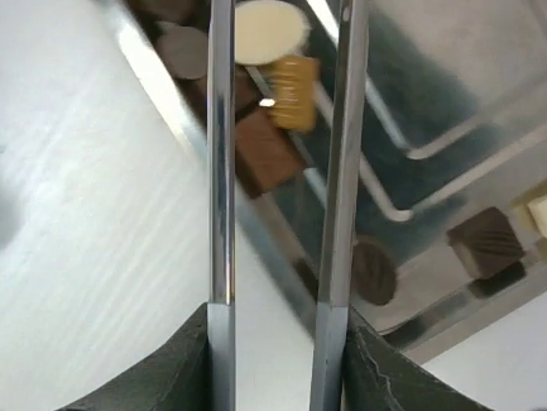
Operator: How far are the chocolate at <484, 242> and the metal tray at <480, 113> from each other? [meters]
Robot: 0.062 m
